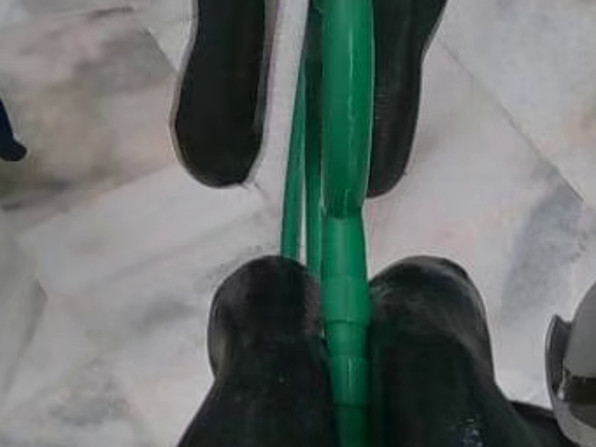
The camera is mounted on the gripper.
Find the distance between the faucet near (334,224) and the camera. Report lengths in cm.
faucet not found

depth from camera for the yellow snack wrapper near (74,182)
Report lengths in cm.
not visible

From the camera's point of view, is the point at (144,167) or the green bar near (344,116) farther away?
the point at (144,167)

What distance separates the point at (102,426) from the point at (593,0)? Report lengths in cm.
roughly 83.4 centimetres

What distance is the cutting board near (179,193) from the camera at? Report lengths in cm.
not in frame

